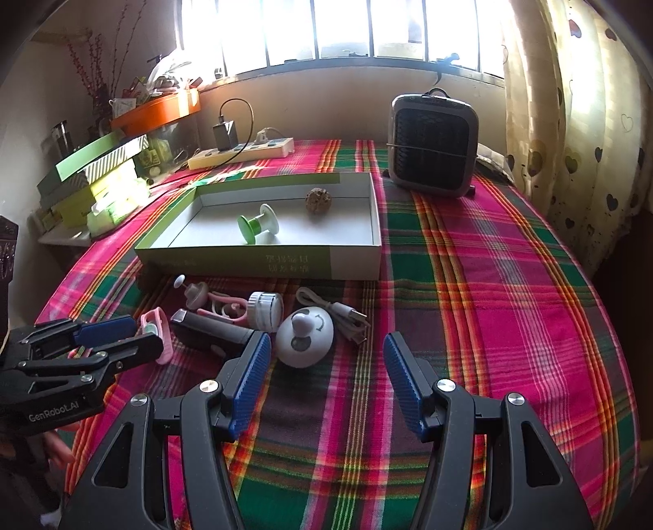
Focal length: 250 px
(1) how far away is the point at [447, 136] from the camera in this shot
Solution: 24.0 cm
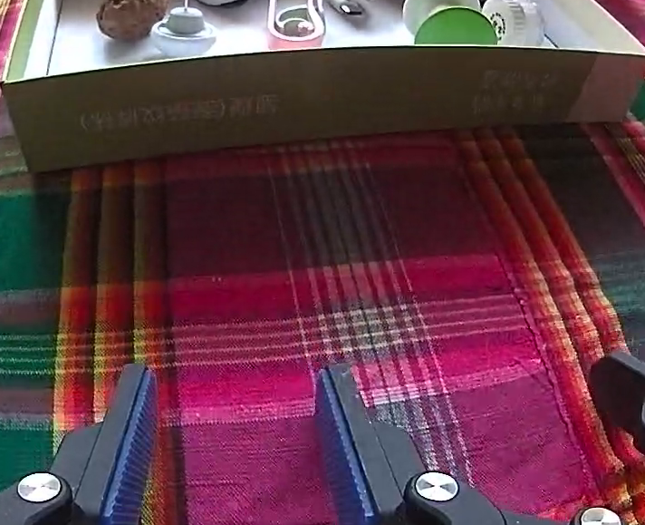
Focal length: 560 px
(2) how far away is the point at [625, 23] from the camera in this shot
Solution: 29.1 cm
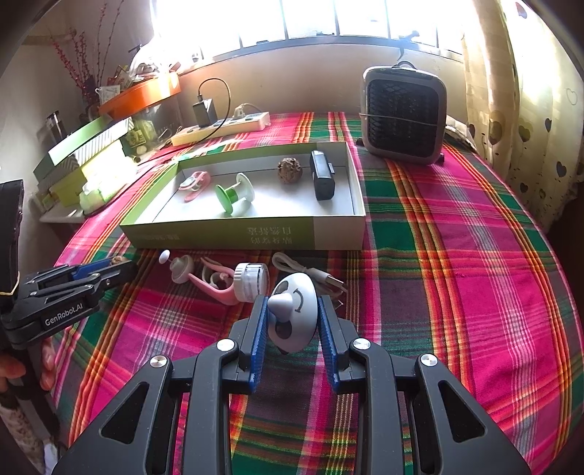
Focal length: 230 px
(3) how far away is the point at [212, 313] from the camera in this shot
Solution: 15.2 cm
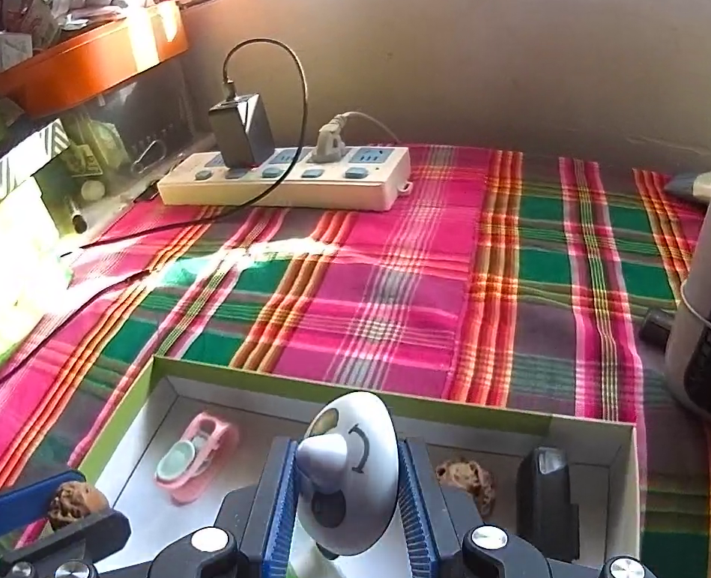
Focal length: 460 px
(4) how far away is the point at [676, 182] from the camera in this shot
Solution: 33.8 cm
